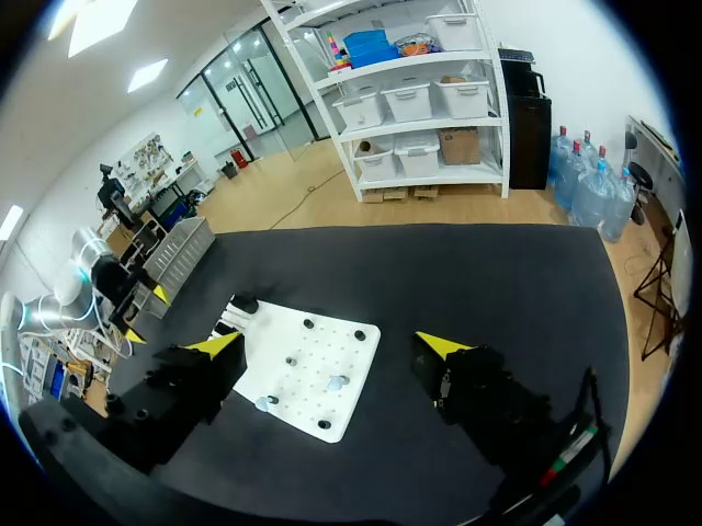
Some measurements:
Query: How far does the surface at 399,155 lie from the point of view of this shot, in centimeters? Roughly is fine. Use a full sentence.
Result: The distance from the camera to the surface at 399,155 is 140 cm.
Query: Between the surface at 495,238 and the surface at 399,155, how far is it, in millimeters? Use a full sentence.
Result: Measured in 3D, the distance from the surface at 399,155 to the surface at 495,238 is 1287 mm.
